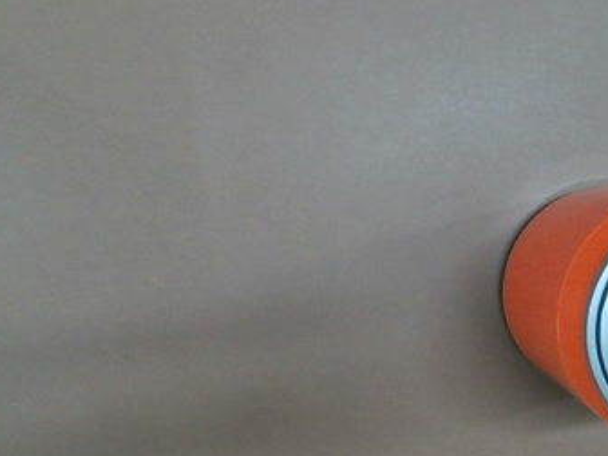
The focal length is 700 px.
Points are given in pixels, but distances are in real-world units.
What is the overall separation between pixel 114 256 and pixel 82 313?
0.208 ft

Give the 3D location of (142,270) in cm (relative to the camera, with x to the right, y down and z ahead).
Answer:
(-14.8, 4.0, 64.7)

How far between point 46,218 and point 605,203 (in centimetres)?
47.6

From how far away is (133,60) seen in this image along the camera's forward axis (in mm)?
636

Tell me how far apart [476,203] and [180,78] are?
0.285 meters

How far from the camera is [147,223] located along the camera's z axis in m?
0.644

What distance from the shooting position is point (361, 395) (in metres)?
0.641

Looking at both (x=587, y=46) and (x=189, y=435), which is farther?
(x=189, y=435)

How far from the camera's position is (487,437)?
63.6 centimetres

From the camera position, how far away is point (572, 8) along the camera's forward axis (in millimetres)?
609

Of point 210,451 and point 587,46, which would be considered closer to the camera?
point 587,46

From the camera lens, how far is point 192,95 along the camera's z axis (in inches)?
24.99

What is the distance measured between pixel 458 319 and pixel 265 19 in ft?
1.038

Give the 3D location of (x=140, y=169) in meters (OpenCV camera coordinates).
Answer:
(-0.147, -0.052, 0.642)

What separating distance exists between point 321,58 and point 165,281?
0.797 feet

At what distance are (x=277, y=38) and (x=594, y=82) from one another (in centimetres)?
27.8

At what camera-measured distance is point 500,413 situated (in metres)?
0.634

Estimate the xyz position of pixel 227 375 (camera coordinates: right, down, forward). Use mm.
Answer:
(-72, 138, 648)

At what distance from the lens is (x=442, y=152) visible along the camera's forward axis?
2.047 feet

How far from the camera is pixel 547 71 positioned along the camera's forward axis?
614 mm
